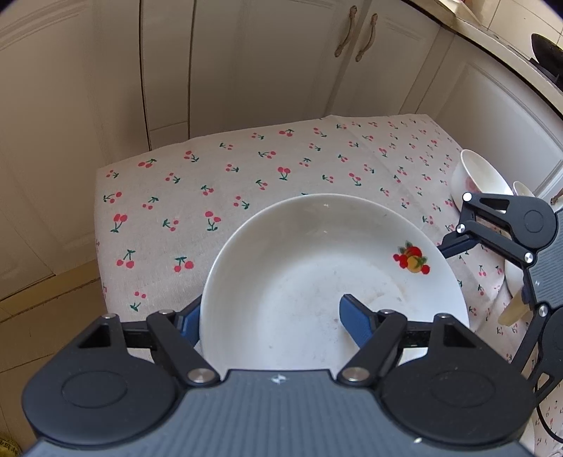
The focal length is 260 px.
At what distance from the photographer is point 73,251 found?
52.8cm

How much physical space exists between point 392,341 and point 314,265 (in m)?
0.10

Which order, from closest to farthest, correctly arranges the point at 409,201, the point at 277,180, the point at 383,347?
the point at 383,347 < the point at 277,180 < the point at 409,201

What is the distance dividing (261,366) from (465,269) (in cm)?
22.8

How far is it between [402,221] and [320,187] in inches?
3.50

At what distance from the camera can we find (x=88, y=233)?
0.52 metres

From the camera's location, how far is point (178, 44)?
32.4 centimetres

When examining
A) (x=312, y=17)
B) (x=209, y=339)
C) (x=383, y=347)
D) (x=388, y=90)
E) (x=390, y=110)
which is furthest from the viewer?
(x=390, y=110)

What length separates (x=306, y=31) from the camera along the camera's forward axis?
0.42 m

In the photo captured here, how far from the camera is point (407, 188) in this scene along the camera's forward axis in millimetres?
272

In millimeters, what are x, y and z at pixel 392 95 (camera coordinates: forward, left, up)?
(731, -383, 476)

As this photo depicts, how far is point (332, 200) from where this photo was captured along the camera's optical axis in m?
0.17

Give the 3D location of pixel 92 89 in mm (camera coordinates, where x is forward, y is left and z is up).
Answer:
(295, 303, 240)

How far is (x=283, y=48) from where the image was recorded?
431 millimetres

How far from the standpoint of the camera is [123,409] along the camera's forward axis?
43 mm

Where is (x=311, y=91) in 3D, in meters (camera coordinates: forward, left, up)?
(0.569, -0.080, 0.355)

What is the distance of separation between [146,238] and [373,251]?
0.17 meters

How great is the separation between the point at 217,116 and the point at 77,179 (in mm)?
321

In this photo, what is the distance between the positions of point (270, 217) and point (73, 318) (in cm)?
79.0

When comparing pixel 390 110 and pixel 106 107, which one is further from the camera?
pixel 390 110

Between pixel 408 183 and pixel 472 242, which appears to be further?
pixel 408 183

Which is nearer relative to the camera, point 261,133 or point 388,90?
point 261,133

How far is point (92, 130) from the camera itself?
1.158 feet
